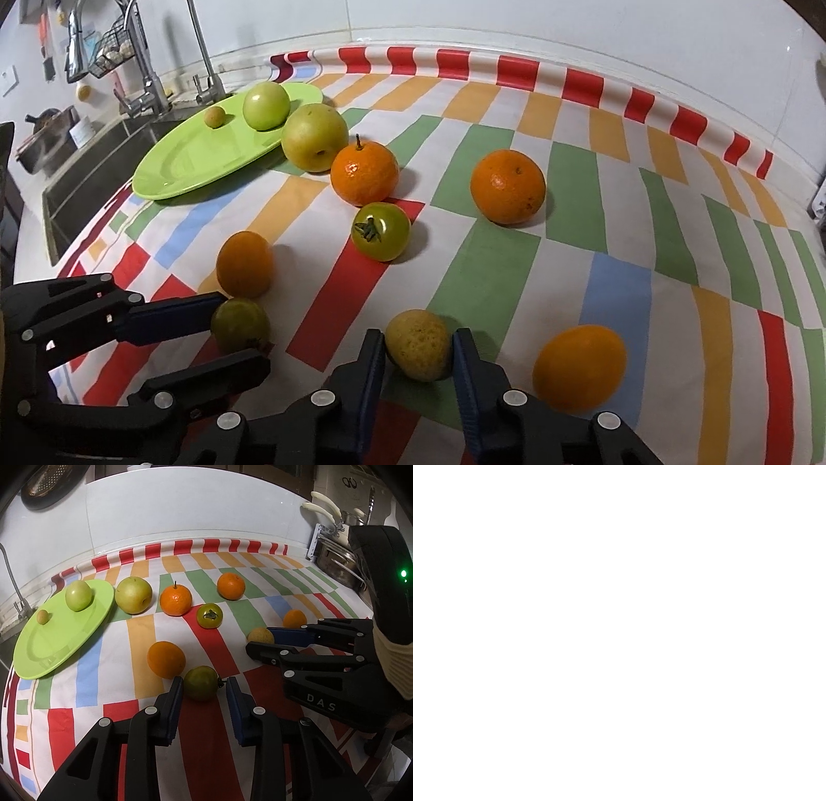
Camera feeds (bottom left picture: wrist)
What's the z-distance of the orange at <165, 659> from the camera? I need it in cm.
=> Around 12.7 centimetres
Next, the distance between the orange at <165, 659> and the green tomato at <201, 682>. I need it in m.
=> Around 0.036 metres
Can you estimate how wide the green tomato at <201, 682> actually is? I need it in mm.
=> Around 29 millimetres
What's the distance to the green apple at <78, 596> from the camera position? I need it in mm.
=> Around 176 millimetres
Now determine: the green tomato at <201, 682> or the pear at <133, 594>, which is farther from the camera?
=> The pear
